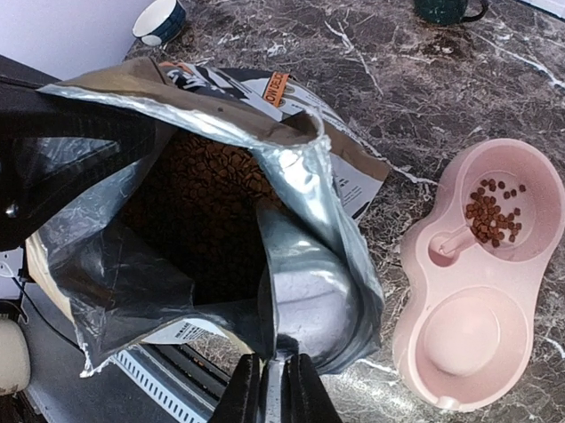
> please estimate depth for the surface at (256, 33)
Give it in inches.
About 18.1in
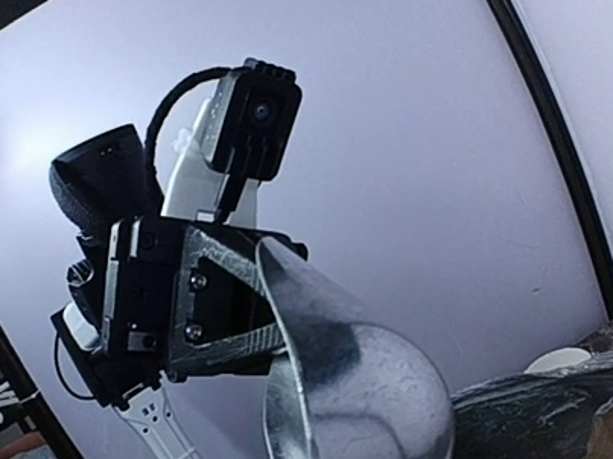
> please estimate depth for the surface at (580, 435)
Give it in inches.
About 9.2in
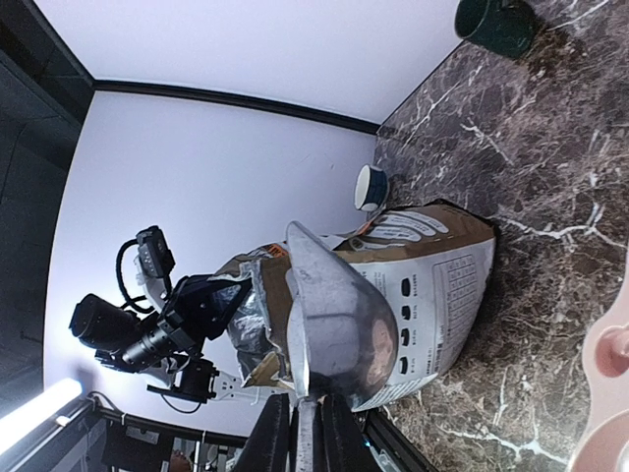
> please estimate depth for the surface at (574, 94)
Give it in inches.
About 10.2in
